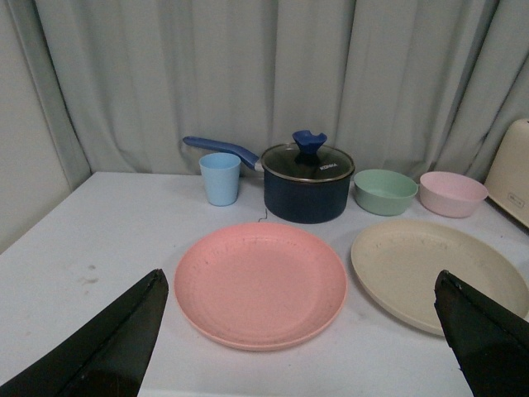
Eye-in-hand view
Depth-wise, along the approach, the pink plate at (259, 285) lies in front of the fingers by 259 mm.
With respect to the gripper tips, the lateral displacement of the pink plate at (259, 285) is 15 mm to the left.
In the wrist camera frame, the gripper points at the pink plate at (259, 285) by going down.
